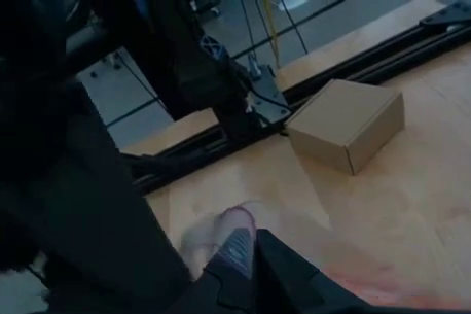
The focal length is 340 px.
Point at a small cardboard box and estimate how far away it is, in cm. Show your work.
Position in the image: (345, 124)
Edges: (313, 156), (382, 87)
Apparent size = √((382 − 313)² + (156 − 87)²) = 98 px
Actual size ≈ 11.9 cm
Distance from the camera = focal length × actual size / apparent size = 340 × 11.9 / 98 = 41.3 cm
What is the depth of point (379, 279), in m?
0.324
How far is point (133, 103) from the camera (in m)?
2.809
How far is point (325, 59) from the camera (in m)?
0.607
